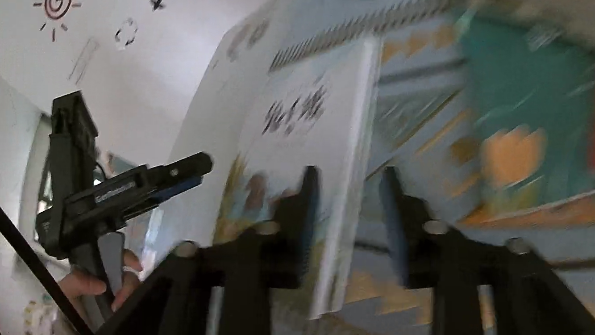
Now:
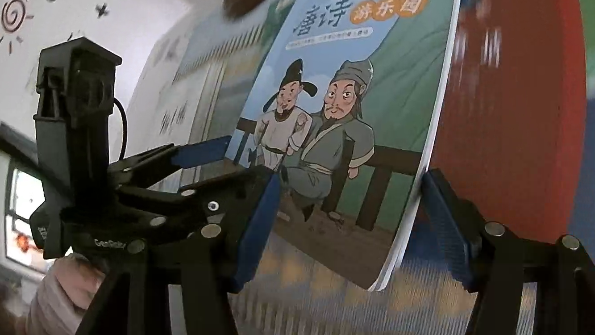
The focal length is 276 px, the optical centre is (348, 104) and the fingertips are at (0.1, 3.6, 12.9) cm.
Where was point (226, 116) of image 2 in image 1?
[404, 105]
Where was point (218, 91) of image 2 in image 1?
[379, 74]
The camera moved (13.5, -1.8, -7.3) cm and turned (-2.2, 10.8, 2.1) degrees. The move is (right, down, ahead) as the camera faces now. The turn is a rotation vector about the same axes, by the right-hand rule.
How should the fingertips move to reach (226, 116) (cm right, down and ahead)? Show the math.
Match in image 1: (404, 105)
Lens distortion: too large to triangulate
Depth ≈ 27.5 cm
Right of the camera ≈ -13.1 cm
Down from the camera ≈ 1.3 cm
From the fingertips = (right, down, depth) − fingertips = (-13.1, 1.3, 27.5) − (0.1, 3.6, 12.9) = (-13.2, -2.3, 14.6) cm
Would the fingertips close on that exact spot? no
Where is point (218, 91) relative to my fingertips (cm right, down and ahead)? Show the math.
Match in image 1: (379, 74)
Lens distortion: too large to triangulate
Depth ≈ 30.7 cm
Right of the camera ≈ -15.7 cm
Down from the camera ≈ -1.6 cm
From the fingertips = (right, down, depth) − fingertips = (-15.7, -1.6, 30.7) − (0.1, 3.6, 12.9) = (-15.8, -5.2, 17.8) cm
Would the fingertips close on that exact spot? no
